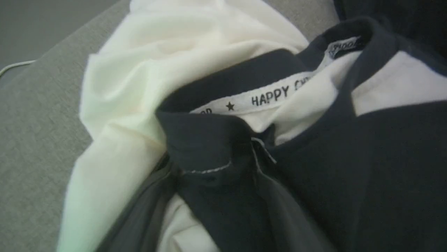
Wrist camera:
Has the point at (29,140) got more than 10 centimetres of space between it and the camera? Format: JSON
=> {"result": true}
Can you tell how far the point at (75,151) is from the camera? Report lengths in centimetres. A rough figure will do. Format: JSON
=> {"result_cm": 13}
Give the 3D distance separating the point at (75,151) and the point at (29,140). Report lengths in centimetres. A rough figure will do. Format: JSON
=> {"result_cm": 5}
